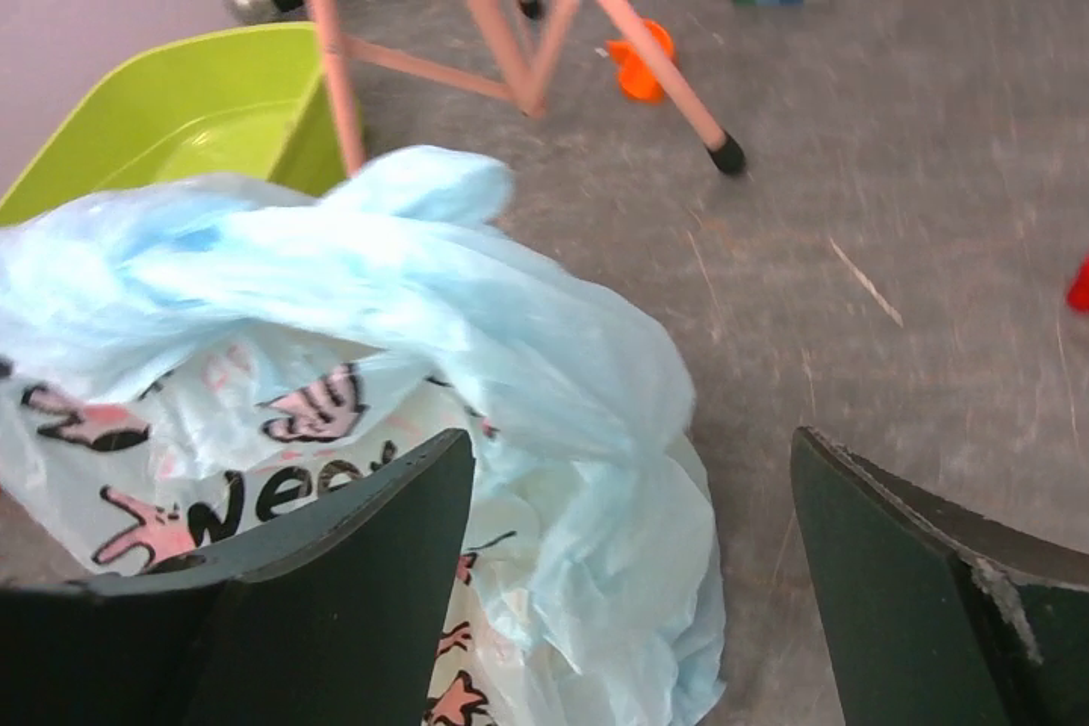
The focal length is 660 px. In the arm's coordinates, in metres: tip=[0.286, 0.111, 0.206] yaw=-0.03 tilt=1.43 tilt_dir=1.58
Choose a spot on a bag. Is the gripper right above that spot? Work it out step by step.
Bag: pixel (245, 424)
Where the gripper would land: (736, 602)
Offset right in the image ≈ -0.129 m
Offset up in the image ≈ 0.026 m
Image right, in the arm's axes = (cos(yaw), sin(yaw)) = (cos(-0.03), sin(-0.03)) = (1.000, -0.030)
Image up, in the arm's axes = (-sin(yaw), cos(yaw)) = (0.030, 1.000)
Move = offset right × image right + offset up × image up = -0.129 × (1.000, -0.030) + 0.026 × (0.030, 1.000) = (-0.128, 0.030) m
New position = tip + move = (0.286, 0.111) + (-0.128, 0.030) = (0.158, 0.141) m
Length of the move = √((-0.128)² + 0.030²) = 0.131 m
Lined up (within 0.02 m)? 0.131 ≥ 0.02, so no
